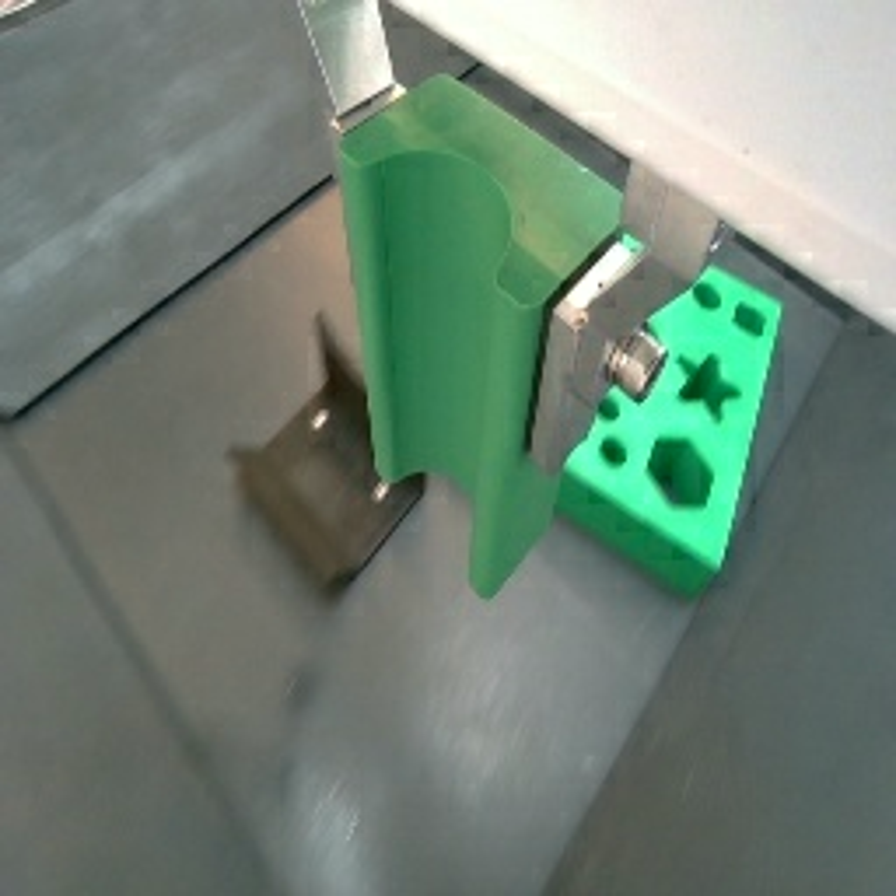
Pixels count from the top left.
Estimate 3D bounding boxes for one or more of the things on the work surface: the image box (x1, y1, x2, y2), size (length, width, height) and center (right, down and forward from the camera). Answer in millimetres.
dark metal bracket: [231, 315, 424, 588], [126, 112, 37], [-98, 14, 442] mm

